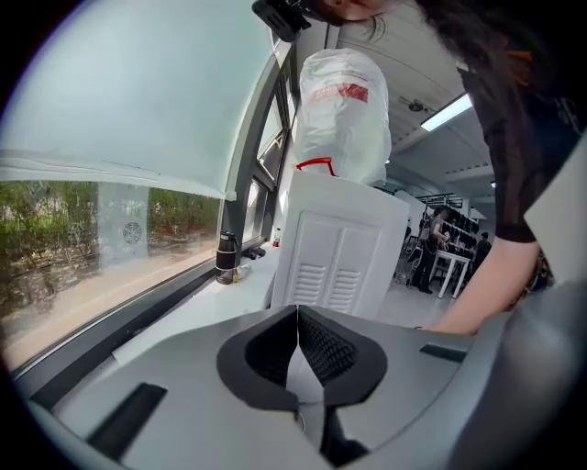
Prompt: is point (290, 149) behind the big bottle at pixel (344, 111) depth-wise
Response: Yes

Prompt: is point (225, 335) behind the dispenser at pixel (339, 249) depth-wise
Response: No

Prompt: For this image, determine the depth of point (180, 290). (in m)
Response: About 0.399 m.

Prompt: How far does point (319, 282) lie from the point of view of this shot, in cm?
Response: It's roughly 27.2 cm from the lens.

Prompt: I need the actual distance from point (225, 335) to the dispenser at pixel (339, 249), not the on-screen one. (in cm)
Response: 24.0 cm

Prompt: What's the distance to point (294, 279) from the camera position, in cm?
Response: I'd estimate 26.8 cm.

